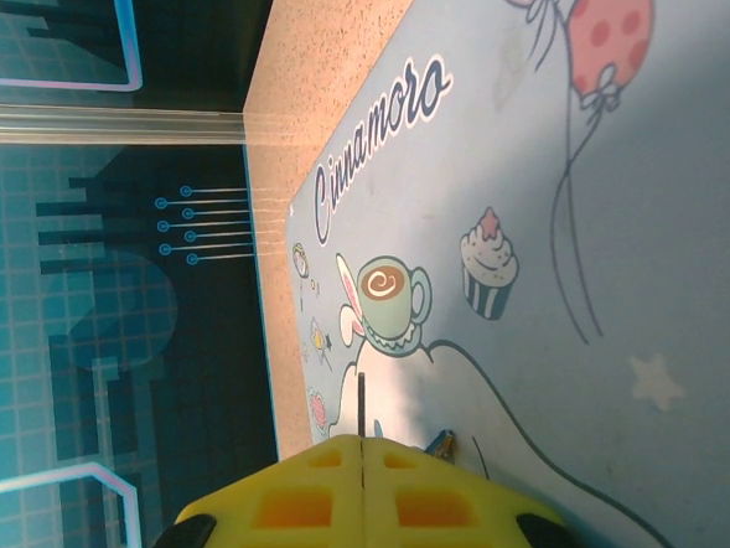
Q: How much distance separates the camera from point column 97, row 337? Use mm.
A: 698 millimetres
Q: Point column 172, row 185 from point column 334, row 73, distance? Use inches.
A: 19.8 inches
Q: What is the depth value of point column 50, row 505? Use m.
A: 0.646 metres
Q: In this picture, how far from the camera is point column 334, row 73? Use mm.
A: 351 millimetres
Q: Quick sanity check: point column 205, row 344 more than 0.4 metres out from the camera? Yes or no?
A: yes
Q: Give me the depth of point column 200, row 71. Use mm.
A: 653 millimetres
